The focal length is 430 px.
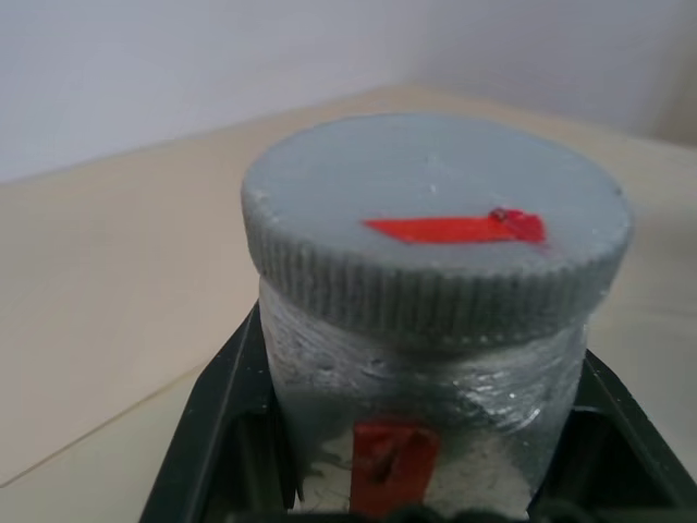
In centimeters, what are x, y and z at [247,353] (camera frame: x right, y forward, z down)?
(-1.6, 6.8, 1.4)

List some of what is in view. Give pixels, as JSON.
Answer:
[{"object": "jar", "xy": [419, 418]}]

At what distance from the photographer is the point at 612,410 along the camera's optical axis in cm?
6.1

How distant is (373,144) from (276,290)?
0.088ft

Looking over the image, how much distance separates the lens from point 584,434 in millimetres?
62

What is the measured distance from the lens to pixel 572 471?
0.064m

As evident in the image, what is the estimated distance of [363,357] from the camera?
5.3 cm

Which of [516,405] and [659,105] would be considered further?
[659,105]

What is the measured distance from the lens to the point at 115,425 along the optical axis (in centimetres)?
23.1

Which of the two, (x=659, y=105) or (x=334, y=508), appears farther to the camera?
(x=659, y=105)

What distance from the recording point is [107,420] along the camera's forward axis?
0.234 meters

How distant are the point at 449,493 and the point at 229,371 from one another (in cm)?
3.6

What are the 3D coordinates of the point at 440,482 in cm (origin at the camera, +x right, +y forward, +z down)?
(1.2, 5.8, 3.0)

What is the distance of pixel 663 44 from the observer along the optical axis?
79.5 centimetres

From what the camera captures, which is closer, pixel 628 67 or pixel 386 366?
pixel 386 366

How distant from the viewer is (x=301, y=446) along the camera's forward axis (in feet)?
0.204

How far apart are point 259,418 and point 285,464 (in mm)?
11

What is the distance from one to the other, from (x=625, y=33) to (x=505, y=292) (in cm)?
100.4
